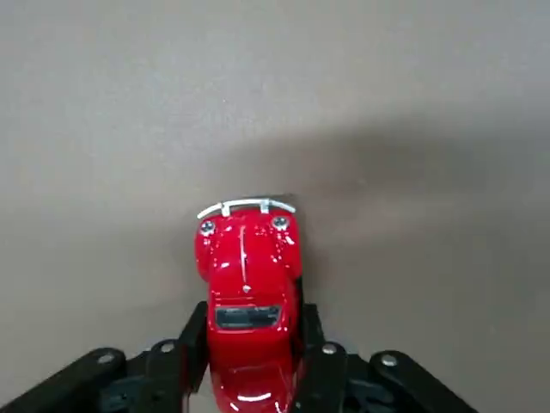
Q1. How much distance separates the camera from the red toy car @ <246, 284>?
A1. 12.8 cm

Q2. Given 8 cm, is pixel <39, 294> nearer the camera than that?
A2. no

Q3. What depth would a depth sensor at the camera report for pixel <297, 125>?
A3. 14.6 cm

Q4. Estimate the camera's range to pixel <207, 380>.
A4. 18.0 cm

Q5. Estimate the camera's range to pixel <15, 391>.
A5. 19.5 cm

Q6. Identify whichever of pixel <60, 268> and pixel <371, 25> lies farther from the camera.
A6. pixel <60, 268>

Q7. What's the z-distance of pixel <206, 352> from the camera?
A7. 12.9 cm

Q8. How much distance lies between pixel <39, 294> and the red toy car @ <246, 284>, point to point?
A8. 12.8 cm

